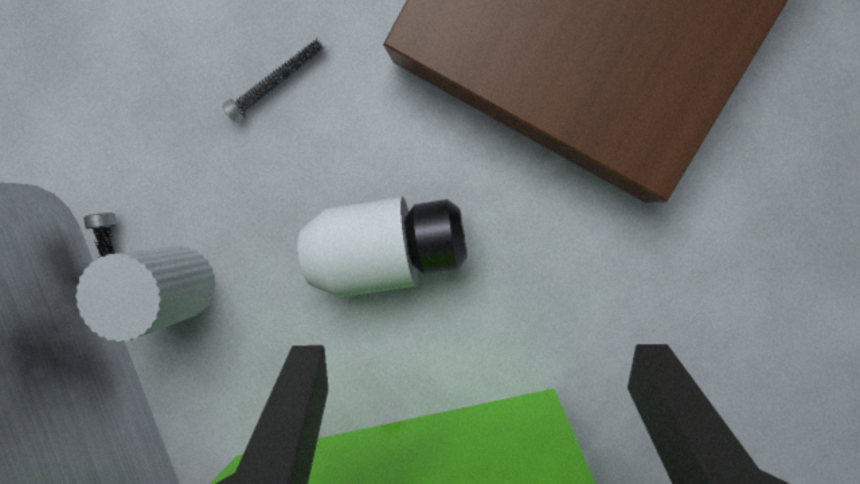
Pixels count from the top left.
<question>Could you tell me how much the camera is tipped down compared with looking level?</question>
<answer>about 84°</answer>
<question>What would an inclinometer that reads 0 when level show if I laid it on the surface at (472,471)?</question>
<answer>about 90°</answer>
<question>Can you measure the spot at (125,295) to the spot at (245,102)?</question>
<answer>about 0.058 meters</answer>
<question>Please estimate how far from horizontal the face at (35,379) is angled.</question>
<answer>about 90°</answer>
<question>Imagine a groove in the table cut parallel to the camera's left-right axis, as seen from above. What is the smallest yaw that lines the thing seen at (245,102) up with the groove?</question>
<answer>about 36°</answer>
